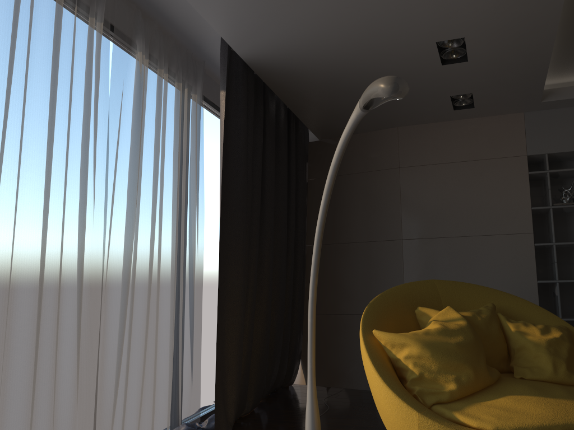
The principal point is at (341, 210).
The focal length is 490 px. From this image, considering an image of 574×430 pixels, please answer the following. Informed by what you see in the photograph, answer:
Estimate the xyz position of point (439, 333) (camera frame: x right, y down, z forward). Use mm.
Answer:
(510, 643, 2557)

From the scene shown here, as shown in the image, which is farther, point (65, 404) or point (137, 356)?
point (137, 356)

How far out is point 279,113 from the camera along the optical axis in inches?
175

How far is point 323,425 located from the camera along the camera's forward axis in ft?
11.4

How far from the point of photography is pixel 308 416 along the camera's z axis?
2.80m

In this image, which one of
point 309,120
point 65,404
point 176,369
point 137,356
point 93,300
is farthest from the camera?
point 309,120

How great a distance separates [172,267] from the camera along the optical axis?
3218mm

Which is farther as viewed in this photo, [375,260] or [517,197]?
[375,260]

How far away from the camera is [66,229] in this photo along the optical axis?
2.40 meters

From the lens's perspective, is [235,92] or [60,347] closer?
[60,347]

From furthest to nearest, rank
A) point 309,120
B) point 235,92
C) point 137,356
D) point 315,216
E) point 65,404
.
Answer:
point 315,216
point 309,120
point 235,92
point 137,356
point 65,404

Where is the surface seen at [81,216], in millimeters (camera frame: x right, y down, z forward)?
(-1276, 31, 2422)

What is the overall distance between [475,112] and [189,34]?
2512 millimetres

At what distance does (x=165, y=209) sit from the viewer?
10.7 ft

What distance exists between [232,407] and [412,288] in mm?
1377

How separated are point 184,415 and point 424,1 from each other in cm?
302

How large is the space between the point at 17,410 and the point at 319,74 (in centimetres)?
266

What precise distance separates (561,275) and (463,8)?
2.80m

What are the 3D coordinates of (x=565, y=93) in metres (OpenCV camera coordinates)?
(1.91, -0.99, 4.18)

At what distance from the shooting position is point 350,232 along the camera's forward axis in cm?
490

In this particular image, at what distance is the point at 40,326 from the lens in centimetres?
214

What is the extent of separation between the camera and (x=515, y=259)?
432 centimetres

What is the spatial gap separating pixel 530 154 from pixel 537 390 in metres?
2.51
